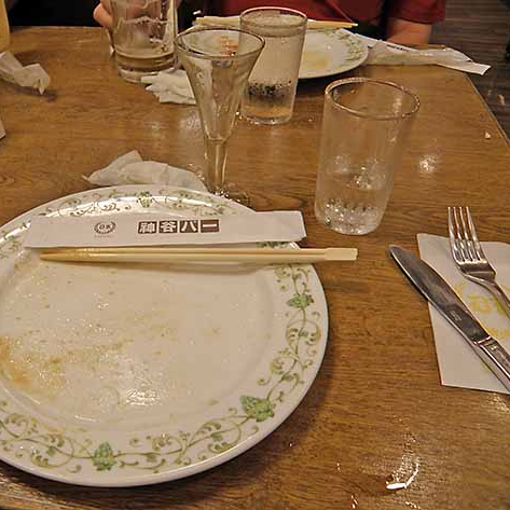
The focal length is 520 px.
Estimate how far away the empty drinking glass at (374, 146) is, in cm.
40.6
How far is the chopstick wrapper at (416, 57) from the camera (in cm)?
68.9
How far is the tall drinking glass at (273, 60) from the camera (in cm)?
54.9
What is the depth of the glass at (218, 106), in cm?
42.5
